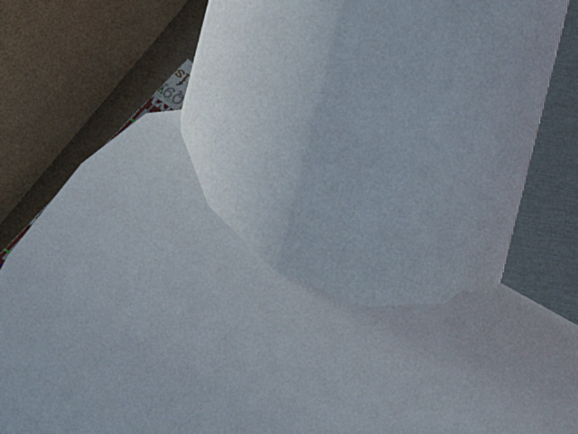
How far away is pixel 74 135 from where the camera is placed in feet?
1.89

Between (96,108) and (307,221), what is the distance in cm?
45.6

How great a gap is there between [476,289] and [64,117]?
42.9 centimetres

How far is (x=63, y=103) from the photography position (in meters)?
0.54

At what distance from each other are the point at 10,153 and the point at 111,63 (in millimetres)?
85

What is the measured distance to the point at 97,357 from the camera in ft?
0.46

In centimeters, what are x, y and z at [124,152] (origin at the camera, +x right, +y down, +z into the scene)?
(-2.5, -1.0, 15.6)

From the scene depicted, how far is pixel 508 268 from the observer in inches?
21.77

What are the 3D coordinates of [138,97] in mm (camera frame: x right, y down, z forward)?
(-88, -70, 588)

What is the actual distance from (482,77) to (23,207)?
0.44m

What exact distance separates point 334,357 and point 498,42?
0.05 meters

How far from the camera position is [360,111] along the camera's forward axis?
0.15 meters

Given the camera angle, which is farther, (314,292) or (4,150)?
(4,150)

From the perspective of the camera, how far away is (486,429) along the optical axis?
0.448 ft

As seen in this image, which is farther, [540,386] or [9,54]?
[9,54]

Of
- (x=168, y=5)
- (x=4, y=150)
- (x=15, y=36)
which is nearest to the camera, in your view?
(x=15, y=36)

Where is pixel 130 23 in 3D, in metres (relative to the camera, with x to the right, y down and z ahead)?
(-0.089, -0.108, 0.564)

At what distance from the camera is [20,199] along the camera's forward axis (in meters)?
0.56

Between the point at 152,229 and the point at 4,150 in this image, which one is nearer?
the point at 152,229

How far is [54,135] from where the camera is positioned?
0.55 meters

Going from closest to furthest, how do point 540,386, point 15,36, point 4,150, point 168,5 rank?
point 540,386
point 15,36
point 4,150
point 168,5

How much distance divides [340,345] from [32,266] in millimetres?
45

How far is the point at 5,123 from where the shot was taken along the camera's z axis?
1.635 ft
